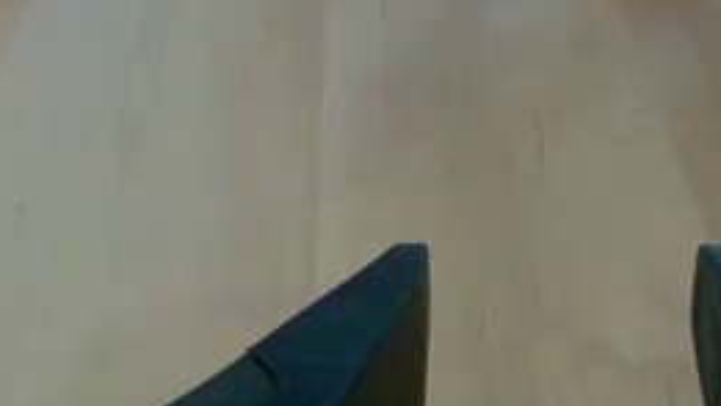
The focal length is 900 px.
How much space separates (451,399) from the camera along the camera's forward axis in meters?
0.183

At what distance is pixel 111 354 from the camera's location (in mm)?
197

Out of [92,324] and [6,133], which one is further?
[6,133]

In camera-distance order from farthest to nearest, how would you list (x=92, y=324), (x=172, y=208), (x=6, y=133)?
(x=6, y=133), (x=172, y=208), (x=92, y=324)

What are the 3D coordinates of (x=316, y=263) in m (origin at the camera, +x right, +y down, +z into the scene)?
(-0.009, 0.013, 0.209)

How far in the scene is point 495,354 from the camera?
189mm

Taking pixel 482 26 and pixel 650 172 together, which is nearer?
pixel 650 172

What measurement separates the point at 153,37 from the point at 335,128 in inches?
2.70

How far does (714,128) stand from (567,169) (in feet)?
0.143

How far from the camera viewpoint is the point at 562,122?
234mm

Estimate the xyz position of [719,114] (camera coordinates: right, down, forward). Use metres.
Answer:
(0.098, -0.024, 0.233)

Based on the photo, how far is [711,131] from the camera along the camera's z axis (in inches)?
9.02

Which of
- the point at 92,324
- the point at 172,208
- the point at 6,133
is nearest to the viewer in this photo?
the point at 92,324

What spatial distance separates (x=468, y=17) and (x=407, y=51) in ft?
0.081

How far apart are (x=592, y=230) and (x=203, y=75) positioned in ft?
0.384

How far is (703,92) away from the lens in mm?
239

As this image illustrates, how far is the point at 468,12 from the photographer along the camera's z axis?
0.883 ft

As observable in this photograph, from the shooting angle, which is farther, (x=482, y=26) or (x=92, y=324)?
(x=482, y=26)

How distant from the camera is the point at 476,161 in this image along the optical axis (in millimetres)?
227

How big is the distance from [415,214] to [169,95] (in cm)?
8.0

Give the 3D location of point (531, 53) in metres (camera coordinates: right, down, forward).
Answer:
(0.050, -0.044, 0.255)

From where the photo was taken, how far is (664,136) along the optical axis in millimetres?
229

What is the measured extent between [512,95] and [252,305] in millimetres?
92
